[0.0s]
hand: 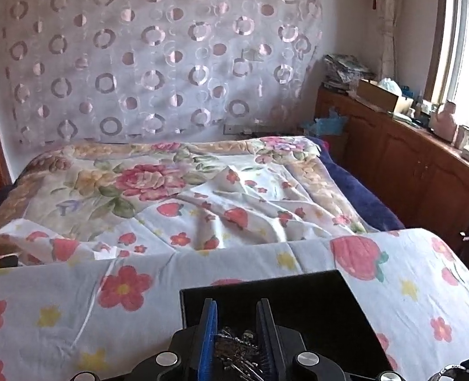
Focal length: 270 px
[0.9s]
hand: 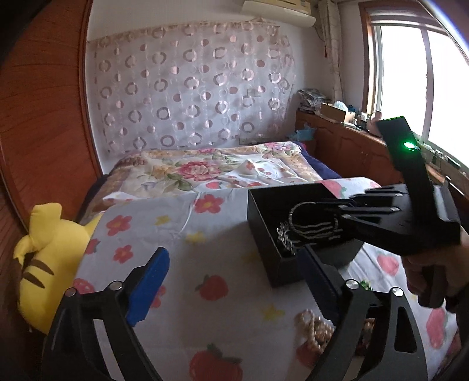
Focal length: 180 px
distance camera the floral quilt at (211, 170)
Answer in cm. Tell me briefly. The depth is 105.5 centimeters.
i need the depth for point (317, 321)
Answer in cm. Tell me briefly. 14.4 centimeters.
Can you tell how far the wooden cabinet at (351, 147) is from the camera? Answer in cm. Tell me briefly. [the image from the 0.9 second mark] 133.1 centimeters from the camera.
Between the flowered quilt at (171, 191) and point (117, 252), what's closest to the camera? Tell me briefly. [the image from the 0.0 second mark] Point (117, 252), it seems.
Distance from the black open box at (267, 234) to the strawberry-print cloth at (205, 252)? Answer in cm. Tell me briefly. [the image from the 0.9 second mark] About 9.6 centimeters apart.
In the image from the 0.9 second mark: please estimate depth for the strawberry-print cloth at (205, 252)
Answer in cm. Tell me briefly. Depth: 23.4 centimeters.
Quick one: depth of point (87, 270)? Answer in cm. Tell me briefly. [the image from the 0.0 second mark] I'd estimate 25.2 centimeters.
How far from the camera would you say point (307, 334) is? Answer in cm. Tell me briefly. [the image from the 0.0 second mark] Maybe 20.1 centimeters.
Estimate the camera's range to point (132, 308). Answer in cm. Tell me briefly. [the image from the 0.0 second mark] 21.9 centimeters or so.
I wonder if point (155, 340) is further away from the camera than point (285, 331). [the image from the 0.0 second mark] yes
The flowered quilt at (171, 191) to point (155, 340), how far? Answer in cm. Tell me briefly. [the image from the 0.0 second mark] ~73.7 centimeters
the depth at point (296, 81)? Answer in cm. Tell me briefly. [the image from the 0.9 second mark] It's about 177.1 centimeters away.
